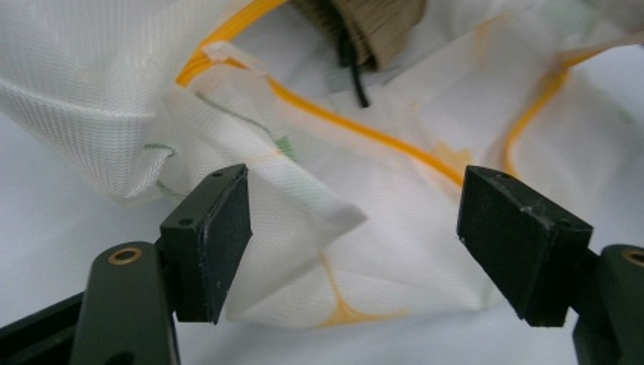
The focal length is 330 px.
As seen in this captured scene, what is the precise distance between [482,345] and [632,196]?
173 mm

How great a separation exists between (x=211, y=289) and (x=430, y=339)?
120 millimetres

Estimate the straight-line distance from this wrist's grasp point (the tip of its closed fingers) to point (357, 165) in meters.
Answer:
0.066

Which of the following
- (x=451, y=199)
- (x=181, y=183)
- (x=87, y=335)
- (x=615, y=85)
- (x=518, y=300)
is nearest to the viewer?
(x=87, y=335)

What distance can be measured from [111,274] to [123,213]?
0.292 feet

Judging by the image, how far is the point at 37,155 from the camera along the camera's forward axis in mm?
144

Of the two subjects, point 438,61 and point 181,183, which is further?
point 438,61

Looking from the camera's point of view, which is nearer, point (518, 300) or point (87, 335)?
point (87, 335)

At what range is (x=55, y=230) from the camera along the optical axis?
134mm

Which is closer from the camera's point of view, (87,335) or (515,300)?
(87,335)

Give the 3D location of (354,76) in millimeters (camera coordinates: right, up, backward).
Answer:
(21, 67, -209)

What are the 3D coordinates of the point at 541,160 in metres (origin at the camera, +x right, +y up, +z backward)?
(0.148, 0.015, -0.221)

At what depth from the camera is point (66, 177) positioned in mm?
144

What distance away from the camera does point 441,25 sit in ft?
0.831

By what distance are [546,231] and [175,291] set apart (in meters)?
0.078

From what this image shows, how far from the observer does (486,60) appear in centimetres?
24.6

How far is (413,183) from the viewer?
18.1 cm

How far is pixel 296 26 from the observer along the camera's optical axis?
217mm

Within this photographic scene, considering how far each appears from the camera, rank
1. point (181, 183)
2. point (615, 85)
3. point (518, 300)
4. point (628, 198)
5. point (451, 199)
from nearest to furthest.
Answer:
point (518, 300), point (181, 183), point (451, 199), point (628, 198), point (615, 85)

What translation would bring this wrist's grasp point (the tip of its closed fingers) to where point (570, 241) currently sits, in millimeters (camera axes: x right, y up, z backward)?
(42, -10, 44)

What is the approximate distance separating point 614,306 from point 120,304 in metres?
0.083

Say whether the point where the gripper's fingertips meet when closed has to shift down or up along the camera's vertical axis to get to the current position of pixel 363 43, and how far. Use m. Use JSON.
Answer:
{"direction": "up", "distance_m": 0.092}

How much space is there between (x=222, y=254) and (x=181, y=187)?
70 millimetres

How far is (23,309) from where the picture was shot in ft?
0.375

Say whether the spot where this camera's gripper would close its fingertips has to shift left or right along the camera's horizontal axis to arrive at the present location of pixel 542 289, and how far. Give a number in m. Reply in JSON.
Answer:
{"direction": "right", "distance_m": 0.037}

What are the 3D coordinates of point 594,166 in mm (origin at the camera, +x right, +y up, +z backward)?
(194, 12, -233)

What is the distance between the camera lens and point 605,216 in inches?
8.48
